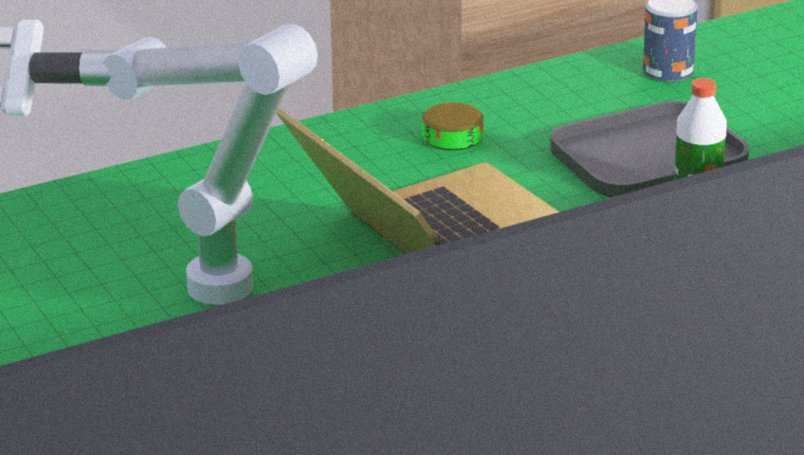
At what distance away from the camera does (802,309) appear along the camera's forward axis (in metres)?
2.79

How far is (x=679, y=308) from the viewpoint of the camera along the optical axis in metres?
2.69

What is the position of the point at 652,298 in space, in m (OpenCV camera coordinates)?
(0.290, 0.082, 2.665)

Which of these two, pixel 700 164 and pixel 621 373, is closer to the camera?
pixel 621 373

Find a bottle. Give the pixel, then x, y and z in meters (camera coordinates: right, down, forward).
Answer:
(700, 133), at (0.379, -0.120, 2.928)

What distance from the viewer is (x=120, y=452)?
2.40 meters

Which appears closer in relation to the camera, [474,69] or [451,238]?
[451,238]

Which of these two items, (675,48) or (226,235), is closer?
(226,235)

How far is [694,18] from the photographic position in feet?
10.81

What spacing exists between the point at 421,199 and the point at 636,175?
0.980 ft

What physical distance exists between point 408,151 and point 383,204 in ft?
1.36

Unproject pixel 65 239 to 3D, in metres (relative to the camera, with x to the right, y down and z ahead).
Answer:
(-0.430, 0.015, 2.951)

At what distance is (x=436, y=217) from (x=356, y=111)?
349mm

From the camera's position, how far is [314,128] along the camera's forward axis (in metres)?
3.21

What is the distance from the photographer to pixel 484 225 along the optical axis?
2946 millimetres

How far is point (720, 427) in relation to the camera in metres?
2.82

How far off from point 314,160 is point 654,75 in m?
0.64

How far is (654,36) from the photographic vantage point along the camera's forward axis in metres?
3.30
